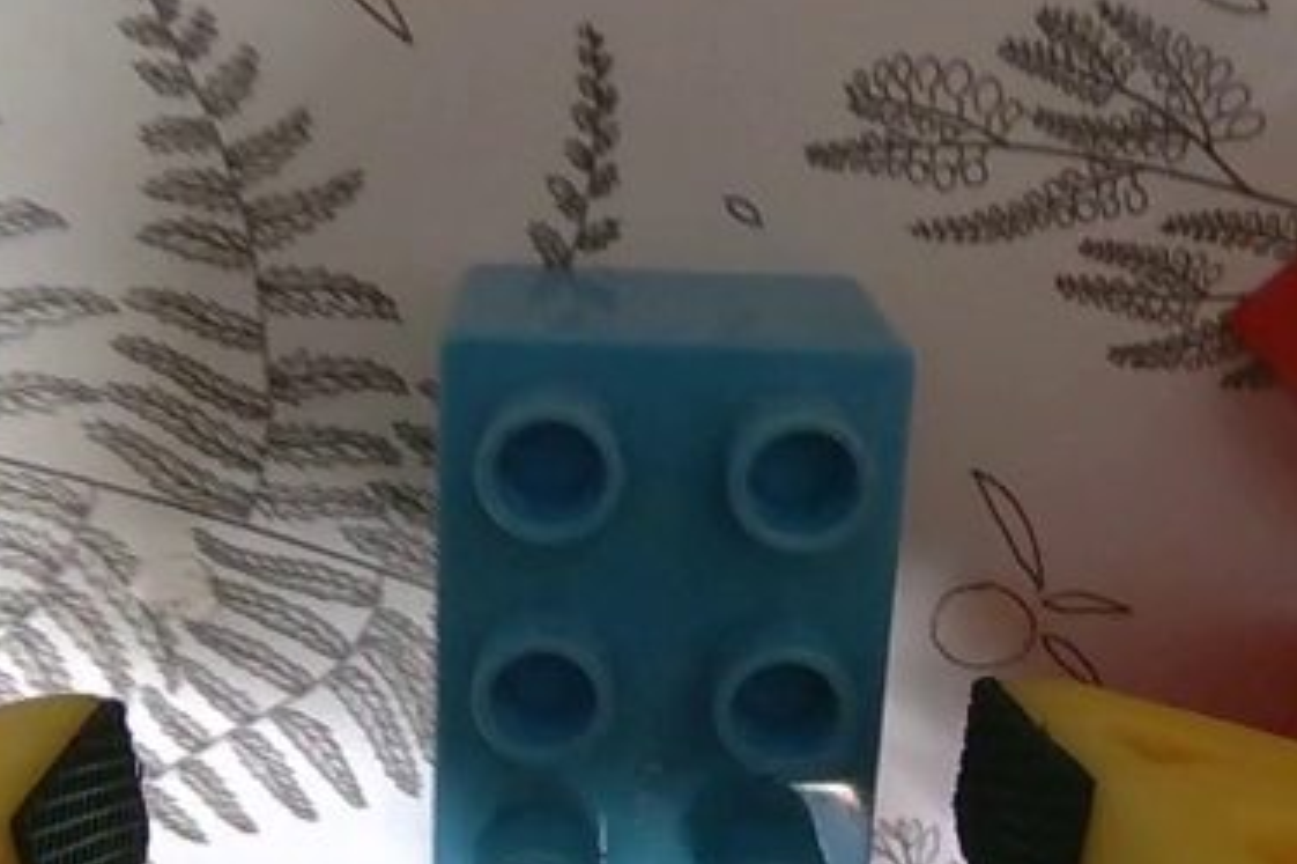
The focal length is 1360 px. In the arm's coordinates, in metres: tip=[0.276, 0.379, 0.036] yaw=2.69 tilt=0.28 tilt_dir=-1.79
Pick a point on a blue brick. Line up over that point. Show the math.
Blue brick: pixel (671, 654)
Spot straight below the gripper: (551, 751)
Gap right in the picture ≈ 0.009 m
Gap up in the picture ≈ 0.007 m
Picture right, in the arm's axes = (cos(yaw), sin(yaw)) = (cos(2.69), sin(2.69)) = (-0.900, 0.436)
Picture up, in the arm's axes = (-sin(yaw), cos(yaw)) = (-0.436, -0.900)
Move = gap right * picture right + gap up * picture up = 0.009 * (-0.900, 0.436) + 0.007 * (-0.436, -0.900) = (-0.011, -0.002) m
Goal = tip + move = (0.276, 0.379) + (-0.011, -0.002) = (0.265, 0.377) m
Length of the move = sqrt((-0.011)^2 + (-0.002)^2) = 0.011 m
Lined up before moving (within 0.02 m)? 0.011 < 0.02, so yes
